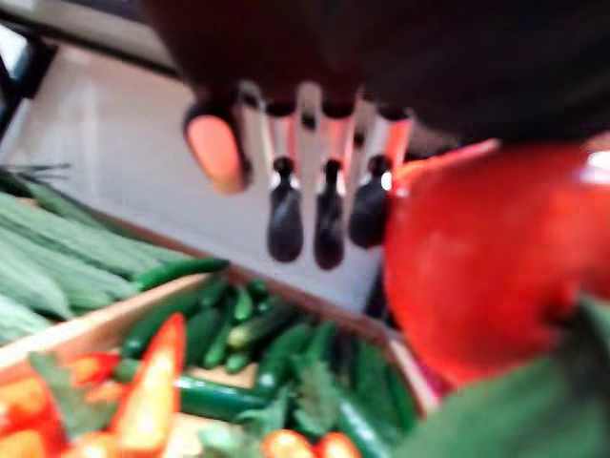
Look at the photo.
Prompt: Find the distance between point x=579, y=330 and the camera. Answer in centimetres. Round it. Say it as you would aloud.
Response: six centimetres

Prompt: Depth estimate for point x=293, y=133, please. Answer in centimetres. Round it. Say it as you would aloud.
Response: twelve centimetres

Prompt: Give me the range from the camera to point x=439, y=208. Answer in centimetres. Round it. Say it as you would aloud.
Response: eight centimetres

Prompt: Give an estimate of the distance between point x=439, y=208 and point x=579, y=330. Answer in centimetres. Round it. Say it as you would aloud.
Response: four centimetres

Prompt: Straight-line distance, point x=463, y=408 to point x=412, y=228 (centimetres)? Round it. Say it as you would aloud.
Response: five centimetres

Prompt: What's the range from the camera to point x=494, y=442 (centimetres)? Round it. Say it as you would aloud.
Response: seven centimetres

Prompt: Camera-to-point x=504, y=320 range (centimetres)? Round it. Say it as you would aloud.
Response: seven centimetres

